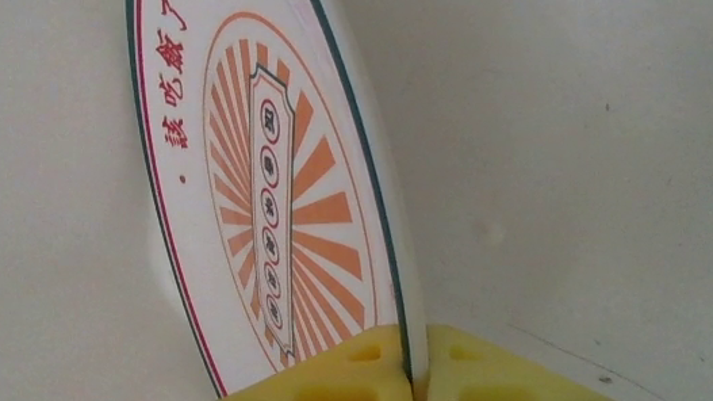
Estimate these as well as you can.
- To get the white plastic bin at (632, 87) straight ahead of the gripper, up or down in its camera view?
1. up
2. down
- 1.
- How much more forward travel do the fingers need to be level with the white plastic bin at (632, 87)?
1. 5.7 cm
2. 3.9 cm
- 1.
- Estimate the left/right move needed to align the gripper with the white plastic bin at (632, 87).
1. 5.2 cm to the left
2. 5.2 cm to the right
- 2.
